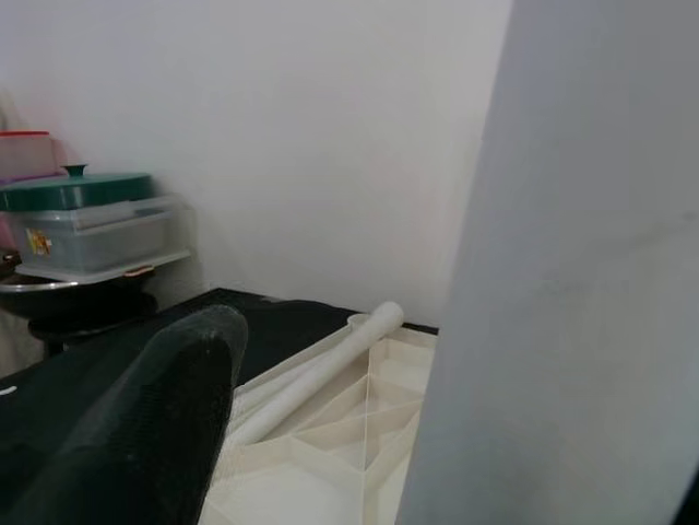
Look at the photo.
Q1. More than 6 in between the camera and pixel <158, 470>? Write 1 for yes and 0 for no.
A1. 0

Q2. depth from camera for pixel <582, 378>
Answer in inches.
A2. about 2.8 in

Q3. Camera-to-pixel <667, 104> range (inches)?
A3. about 3.3 in

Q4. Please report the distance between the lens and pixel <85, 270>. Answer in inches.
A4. about 34.3 in

